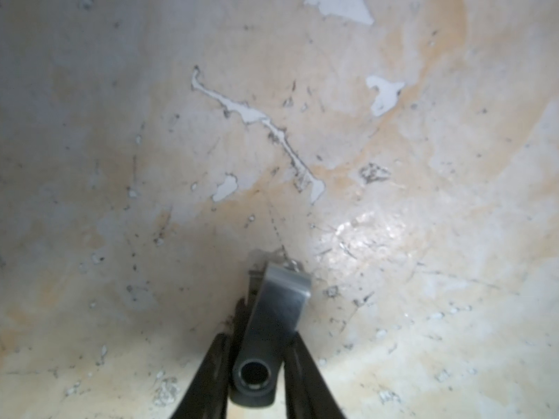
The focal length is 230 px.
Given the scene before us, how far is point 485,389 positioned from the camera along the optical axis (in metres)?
0.100

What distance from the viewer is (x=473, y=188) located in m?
0.080

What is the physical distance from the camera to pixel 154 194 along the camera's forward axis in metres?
0.074

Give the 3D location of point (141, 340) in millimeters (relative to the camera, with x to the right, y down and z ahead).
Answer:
(-53, 47, 86)

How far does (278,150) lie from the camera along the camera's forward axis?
74mm

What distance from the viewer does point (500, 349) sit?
9.6cm

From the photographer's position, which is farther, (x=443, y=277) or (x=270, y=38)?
(x=443, y=277)

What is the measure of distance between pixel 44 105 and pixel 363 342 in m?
0.131

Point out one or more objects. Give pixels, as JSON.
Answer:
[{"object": "dark usb flash drive", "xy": [277, 311]}]

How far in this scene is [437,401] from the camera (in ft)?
0.331

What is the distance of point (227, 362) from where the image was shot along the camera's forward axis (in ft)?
0.273

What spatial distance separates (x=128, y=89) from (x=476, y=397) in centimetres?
16.6

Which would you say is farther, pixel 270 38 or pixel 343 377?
pixel 343 377

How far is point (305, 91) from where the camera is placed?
70 millimetres

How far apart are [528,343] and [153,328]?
0.141m

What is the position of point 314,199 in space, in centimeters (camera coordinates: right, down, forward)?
(1.1, -0.3, 7.8)

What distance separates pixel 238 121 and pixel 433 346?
10.5cm

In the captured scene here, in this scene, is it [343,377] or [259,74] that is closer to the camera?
[259,74]
